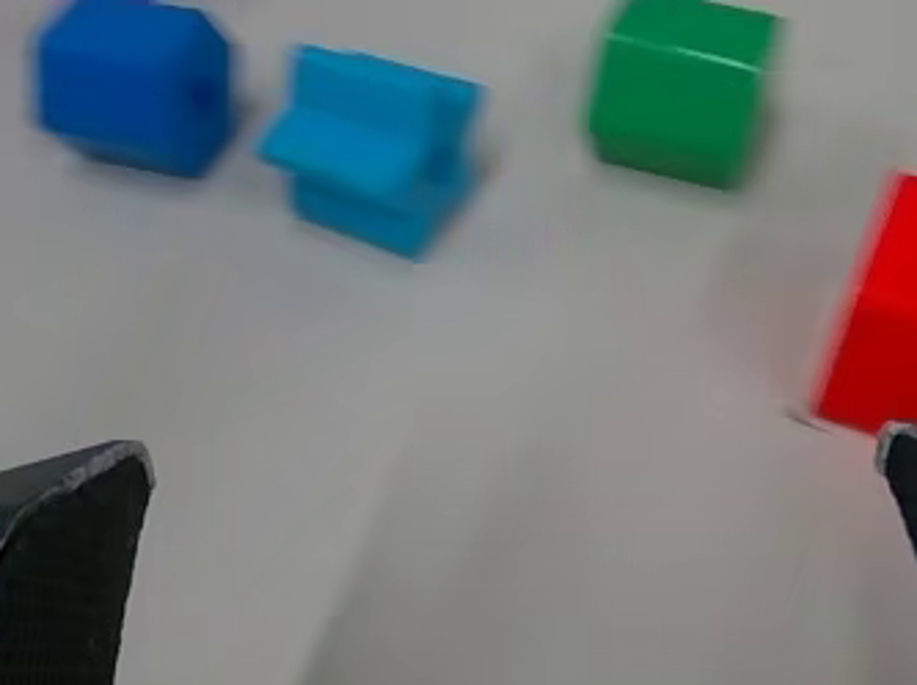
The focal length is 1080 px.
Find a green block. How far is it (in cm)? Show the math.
Location: (678, 92)
Opposite edges: (662, 175), (699, 0)
Size in the image = sqrt((699 - 662)^2 + (175 - 0)^2) = 179 px
Real size: about 3.1 cm
Distance = focal length * real size / size in the image = 1080 * 3.1 / 179 = 18.7 cm
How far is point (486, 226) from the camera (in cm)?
20.5
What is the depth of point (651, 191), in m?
0.208
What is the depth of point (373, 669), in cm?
14.7
